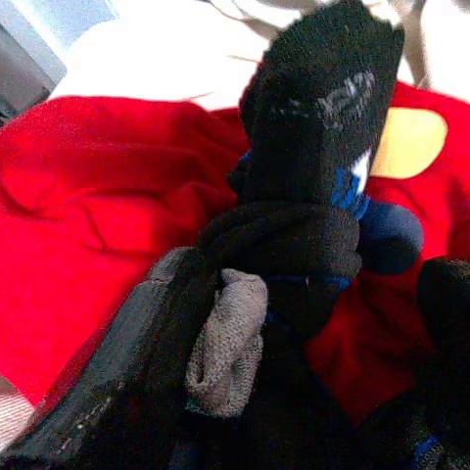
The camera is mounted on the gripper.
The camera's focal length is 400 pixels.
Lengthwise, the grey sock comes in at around 0.034 meters.
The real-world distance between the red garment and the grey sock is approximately 0.066 meters.
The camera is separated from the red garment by 0.117 meters.
